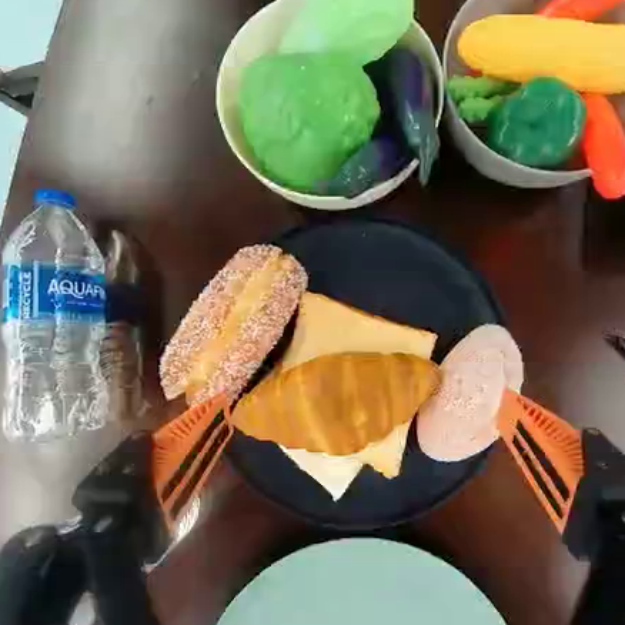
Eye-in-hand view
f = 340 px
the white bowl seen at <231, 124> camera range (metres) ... 0.247
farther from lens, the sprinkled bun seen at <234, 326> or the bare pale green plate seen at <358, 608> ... bare pale green plate
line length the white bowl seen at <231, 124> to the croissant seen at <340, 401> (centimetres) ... 21.3
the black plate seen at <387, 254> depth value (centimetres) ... 29.4
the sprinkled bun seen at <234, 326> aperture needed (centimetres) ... 6.0
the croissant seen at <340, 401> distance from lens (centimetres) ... 21.0
